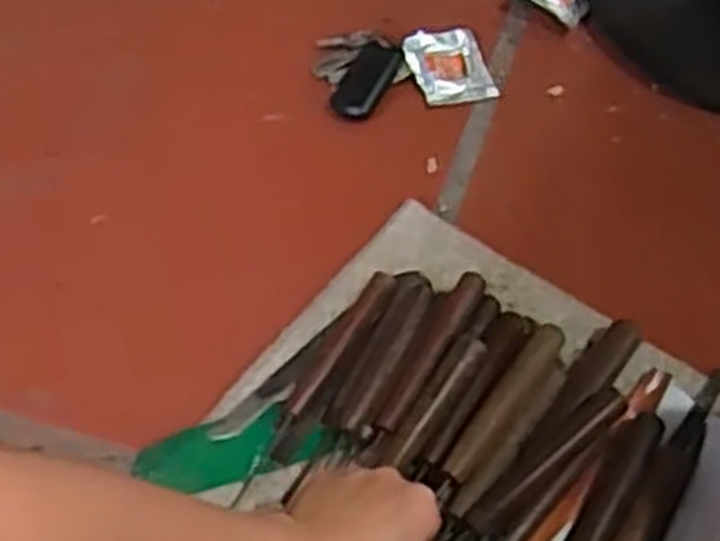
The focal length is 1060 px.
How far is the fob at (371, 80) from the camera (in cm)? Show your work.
Endpoints: (390, 42), (341, 119)
Physical span ≈ 7.0 cm
Span in pixels = √((390 − 341)² + (119 − 42)²) = 91 px
Depth = focal length × physical span ÷ span in pixels = 1060 × 7.0 ÷ 91 = 81.5 cm
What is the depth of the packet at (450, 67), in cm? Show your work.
Endpoints: (402, 40), (499, 95)
Physical span ≈ 8.8 cm
Span in pixels = √((499 − 402)² + (95 − 40)²) = 112 px
Depth = focal length × physical span ÷ span in pixels = 1060 × 8.8 ÷ 112 = 83.3 cm
